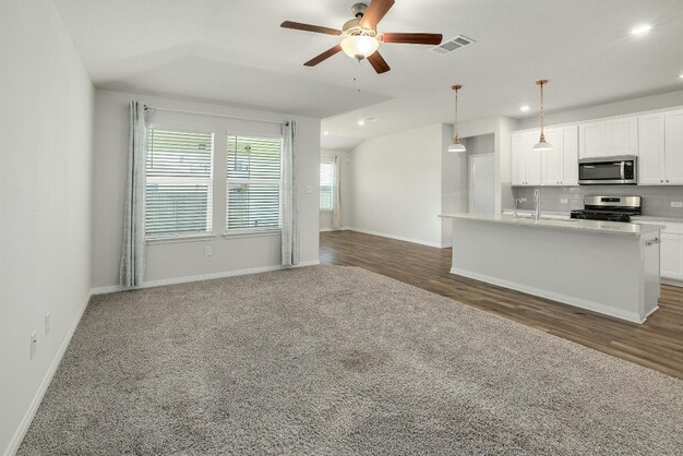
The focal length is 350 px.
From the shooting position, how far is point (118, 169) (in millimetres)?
4515

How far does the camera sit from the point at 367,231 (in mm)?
10418

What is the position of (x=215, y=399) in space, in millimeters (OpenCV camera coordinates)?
(-766, 1045, 2152)

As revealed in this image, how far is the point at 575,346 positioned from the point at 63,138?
4.40 metres

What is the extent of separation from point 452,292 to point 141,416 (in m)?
3.58

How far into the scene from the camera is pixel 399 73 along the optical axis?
4.23m

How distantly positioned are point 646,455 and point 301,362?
199 centimetres

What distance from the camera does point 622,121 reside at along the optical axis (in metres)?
5.36

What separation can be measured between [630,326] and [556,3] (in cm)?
296

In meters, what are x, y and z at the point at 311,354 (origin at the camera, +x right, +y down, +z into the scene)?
(-0.24, 0.99, 2.78)

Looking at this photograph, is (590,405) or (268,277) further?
(268,277)

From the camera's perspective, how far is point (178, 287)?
4752mm

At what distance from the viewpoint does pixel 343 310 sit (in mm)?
3807

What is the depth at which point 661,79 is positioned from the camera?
458 centimetres

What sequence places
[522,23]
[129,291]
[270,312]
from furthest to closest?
[129,291]
[270,312]
[522,23]

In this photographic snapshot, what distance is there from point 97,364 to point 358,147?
29.5 feet

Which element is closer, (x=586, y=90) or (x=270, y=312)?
(x=270, y=312)

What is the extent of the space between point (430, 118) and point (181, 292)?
18.2 feet

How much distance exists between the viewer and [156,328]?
3303 mm

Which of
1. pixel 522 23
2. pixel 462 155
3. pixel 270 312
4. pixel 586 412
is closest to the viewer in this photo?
pixel 586 412

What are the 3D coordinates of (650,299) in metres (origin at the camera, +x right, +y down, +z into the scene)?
(3.25, 0.75, 3.69)

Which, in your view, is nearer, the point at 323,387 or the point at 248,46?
the point at 323,387

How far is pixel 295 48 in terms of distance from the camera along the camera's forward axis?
345 centimetres
